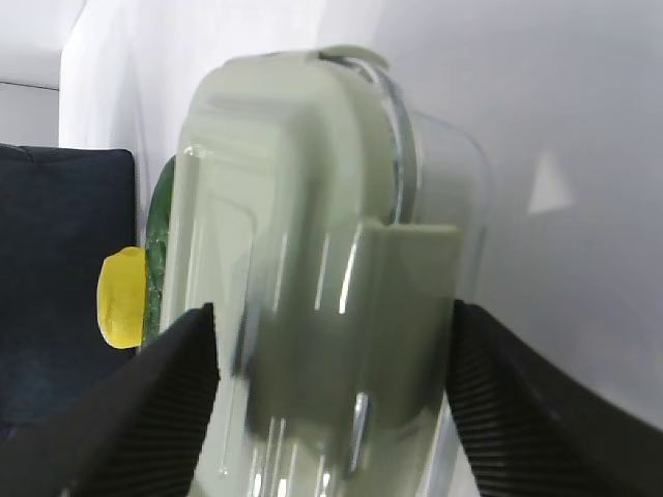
[INFO] larger camera distance the point at (119, 477) or the point at (136, 51): the point at (136, 51)
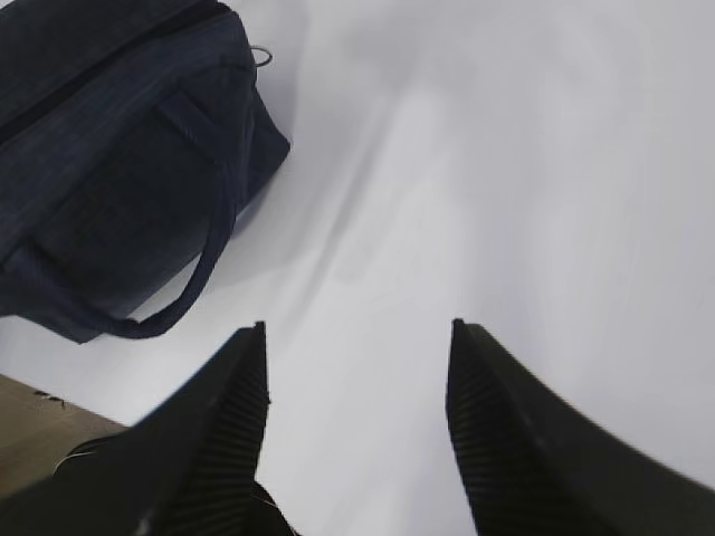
[INFO] larger camera distance the point at (434, 437) or the point at (322, 42): the point at (322, 42)
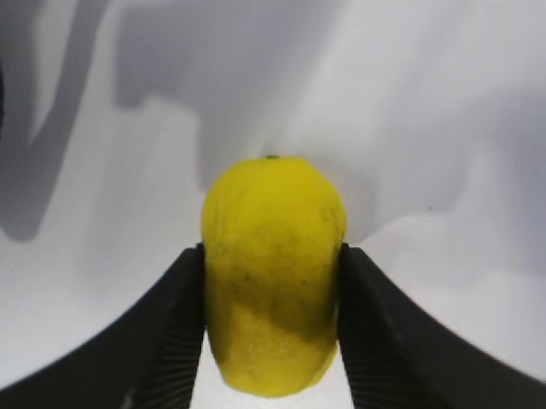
[INFO] larger camera distance the point at (65, 385) or the point at (422, 148): the point at (422, 148)
